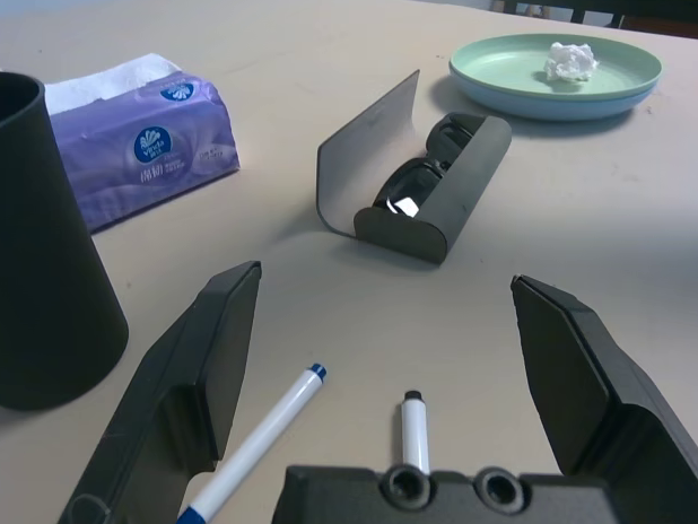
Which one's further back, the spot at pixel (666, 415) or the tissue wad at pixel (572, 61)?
tissue wad at pixel (572, 61)
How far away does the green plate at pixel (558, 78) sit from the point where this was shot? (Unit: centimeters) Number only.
45.1
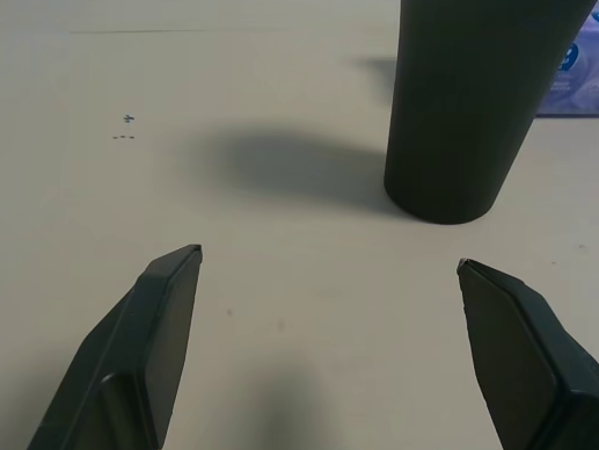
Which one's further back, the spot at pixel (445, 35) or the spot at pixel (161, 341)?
spot at pixel (445, 35)
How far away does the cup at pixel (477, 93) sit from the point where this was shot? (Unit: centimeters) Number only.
18.4
